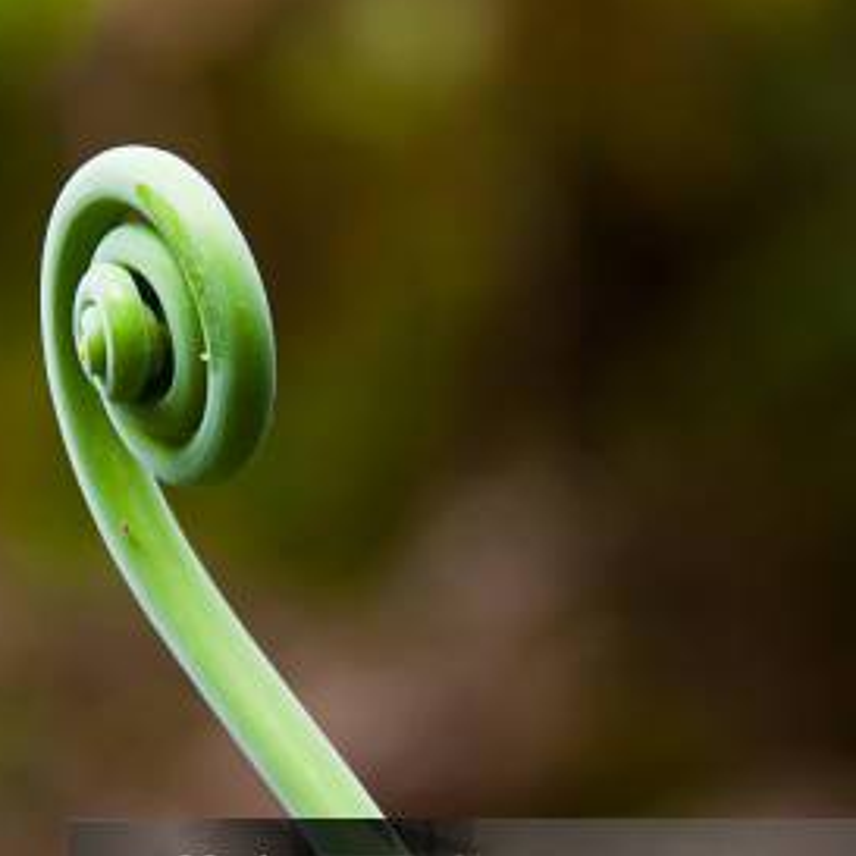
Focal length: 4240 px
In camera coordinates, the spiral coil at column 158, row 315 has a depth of 320 mm.
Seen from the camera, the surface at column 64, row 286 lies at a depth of 322 mm.
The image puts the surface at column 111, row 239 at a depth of 323 mm.
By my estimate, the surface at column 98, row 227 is 322 mm from the camera.
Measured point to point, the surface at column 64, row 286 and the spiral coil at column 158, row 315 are 8 mm apart.
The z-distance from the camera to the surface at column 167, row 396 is 314 mm.
